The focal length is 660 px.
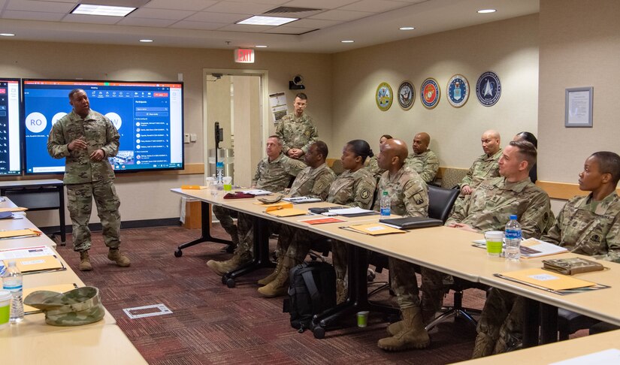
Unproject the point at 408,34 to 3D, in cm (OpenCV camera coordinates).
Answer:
(119, -179, 796)

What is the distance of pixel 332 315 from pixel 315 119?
5982mm

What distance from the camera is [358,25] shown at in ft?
24.3

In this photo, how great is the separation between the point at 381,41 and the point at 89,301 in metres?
6.98

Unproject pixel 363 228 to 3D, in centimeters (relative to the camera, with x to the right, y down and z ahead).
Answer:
(31, 27, 387)

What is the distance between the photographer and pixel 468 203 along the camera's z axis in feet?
14.0

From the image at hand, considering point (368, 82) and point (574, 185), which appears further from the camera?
point (368, 82)

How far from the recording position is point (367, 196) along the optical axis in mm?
5047

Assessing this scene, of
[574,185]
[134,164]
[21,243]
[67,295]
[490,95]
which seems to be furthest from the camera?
[134,164]

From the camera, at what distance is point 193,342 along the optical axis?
4.17 m

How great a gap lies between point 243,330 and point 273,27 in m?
4.55

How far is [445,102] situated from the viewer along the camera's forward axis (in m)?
7.81

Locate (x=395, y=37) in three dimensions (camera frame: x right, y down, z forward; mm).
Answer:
(1063, -1804, 8156)

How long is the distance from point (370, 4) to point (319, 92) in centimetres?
371

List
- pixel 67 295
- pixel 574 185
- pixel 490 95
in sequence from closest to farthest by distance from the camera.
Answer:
pixel 67 295, pixel 574 185, pixel 490 95

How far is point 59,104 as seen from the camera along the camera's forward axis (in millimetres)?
8203

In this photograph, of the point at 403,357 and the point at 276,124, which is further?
the point at 276,124

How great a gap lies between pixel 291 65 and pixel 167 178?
8.23 ft

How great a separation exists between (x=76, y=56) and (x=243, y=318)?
519 centimetres

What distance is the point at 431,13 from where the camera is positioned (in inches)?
254

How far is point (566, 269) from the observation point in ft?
8.90

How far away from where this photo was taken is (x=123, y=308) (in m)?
4.97

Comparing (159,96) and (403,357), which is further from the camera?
(159,96)
